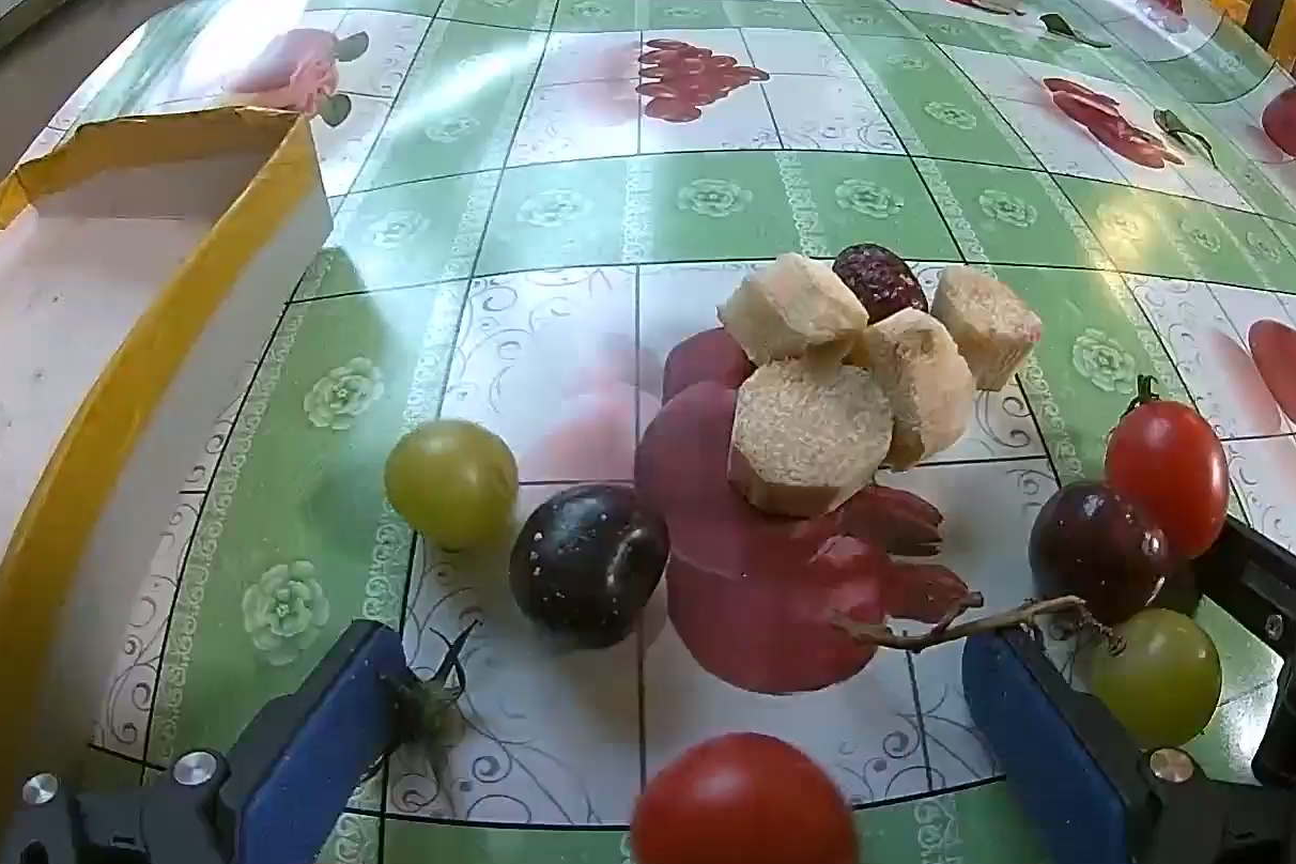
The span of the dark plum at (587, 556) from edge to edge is 24 millimetres.
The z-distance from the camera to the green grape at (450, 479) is 114 millimetres.
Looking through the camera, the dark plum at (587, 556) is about 103 millimetres away.
